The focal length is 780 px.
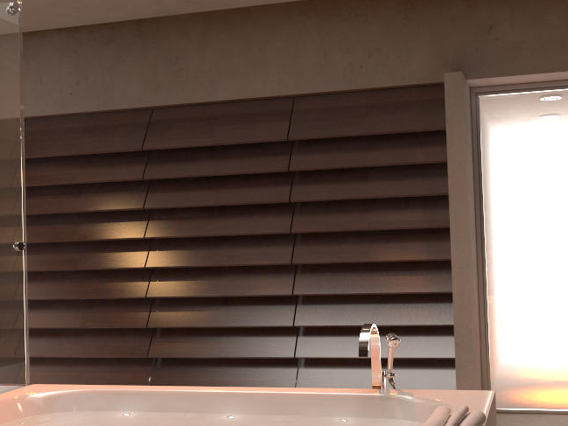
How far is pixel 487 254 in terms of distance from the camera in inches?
185

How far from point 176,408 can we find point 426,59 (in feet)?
8.35

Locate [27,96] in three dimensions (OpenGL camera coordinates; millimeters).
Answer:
(-1739, 792, -5440)

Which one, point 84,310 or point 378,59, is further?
point 84,310

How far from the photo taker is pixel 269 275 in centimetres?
483

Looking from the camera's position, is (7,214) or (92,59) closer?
(7,214)

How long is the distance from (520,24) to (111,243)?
9.60 ft

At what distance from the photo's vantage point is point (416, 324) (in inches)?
176

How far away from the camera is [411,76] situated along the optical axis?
4.59 meters

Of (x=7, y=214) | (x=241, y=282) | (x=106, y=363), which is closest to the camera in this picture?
(x=7, y=214)

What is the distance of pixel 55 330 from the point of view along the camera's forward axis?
5.34 metres

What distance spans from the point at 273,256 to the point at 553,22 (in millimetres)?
2147

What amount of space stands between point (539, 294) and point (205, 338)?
6.86ft

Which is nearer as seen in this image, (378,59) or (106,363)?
(378,59)

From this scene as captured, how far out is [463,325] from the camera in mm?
4208

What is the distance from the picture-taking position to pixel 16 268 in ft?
11.3

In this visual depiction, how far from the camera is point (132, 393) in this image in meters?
3.25

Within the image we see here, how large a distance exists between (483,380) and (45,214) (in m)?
3.09

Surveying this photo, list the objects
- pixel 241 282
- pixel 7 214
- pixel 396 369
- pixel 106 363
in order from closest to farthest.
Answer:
pixel 7 214, pixel 396 369, pixel 241 282, pixel 106 363

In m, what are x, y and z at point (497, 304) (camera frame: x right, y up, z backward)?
(1.31, -0.56, -4.67)

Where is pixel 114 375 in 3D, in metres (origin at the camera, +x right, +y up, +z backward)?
(-1.09, -1.05, -5.12)

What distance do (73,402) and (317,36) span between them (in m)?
2.63

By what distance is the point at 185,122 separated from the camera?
507 centimetres
